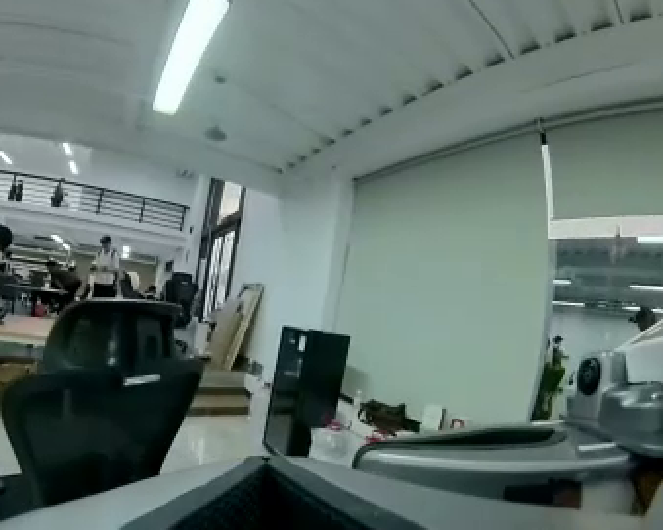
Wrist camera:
Which sits further from the lens, the spot at pixel x=249, y=147 or the spot at pixel x=110, y=106?
The spot at pixel x=249, y=147, I'd say.
Estimate depth: the spot at pixel x=214, y=128. (Unit: cm)
Looks like 220 cm.
How far does the camera sit from the spot at pixel x=423, y=173 (cm)?
Roughly 256 cm.
